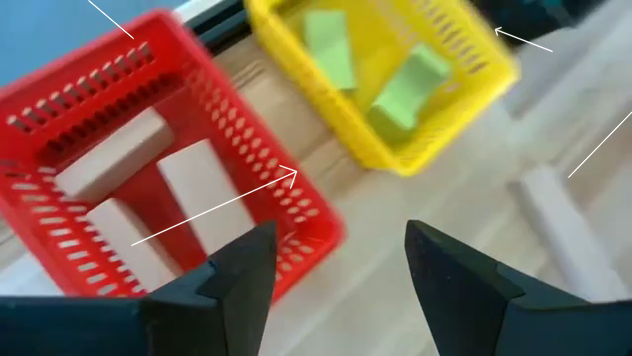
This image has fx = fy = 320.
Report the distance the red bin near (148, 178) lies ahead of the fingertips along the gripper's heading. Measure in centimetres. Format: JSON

{"estimate_cm": 9.0}

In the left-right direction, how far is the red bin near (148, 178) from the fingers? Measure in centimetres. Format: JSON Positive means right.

{"right_cm": -11.7}

